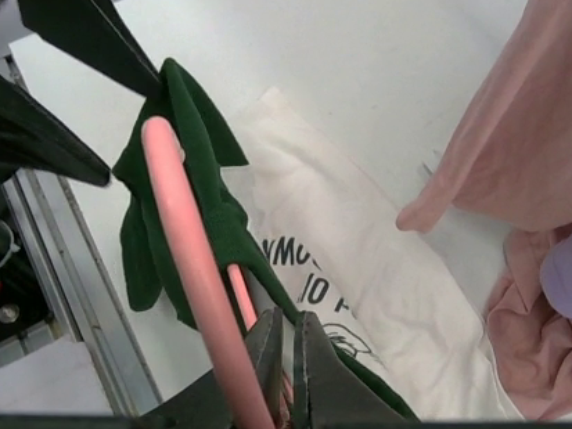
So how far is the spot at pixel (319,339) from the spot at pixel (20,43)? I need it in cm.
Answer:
Roughly 74 cm.
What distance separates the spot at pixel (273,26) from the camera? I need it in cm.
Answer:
It's about 71 cm away.
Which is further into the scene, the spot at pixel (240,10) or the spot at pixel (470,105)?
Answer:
The spot at pixel (240,10), it's more distant.
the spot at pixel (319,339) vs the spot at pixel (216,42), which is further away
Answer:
The farther one is the spot at pixel (216,42).
